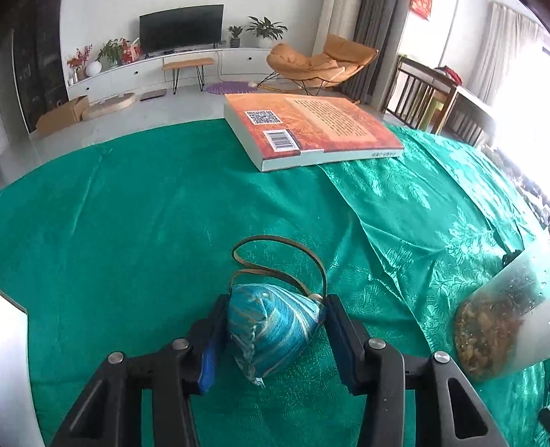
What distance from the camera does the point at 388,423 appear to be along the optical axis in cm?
3.6

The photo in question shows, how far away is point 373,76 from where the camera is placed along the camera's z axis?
185.7 centimetres

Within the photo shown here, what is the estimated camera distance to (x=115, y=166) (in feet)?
0.644

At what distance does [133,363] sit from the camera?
0.059 m

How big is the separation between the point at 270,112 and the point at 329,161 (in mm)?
89

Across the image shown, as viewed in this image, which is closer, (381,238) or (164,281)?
(164,281)

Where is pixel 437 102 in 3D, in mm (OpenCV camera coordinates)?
(1415, -1107, 1422)

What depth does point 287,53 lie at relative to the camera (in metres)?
1.503

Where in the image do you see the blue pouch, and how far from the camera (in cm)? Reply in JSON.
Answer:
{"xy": [274, 321], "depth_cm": 8.5}

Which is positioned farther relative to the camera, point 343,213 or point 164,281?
point 343,213

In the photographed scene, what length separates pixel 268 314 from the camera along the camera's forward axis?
86 millimetres

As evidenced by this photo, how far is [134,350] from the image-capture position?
96 mm

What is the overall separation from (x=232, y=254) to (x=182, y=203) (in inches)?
2.49

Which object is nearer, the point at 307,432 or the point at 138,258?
the point at 307,432

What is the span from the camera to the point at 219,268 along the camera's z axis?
0.139 meters

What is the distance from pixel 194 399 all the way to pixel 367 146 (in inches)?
10.80

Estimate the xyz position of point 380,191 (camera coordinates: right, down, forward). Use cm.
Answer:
(10.7, -3.5, 21.5)

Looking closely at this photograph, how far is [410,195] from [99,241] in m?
0.298
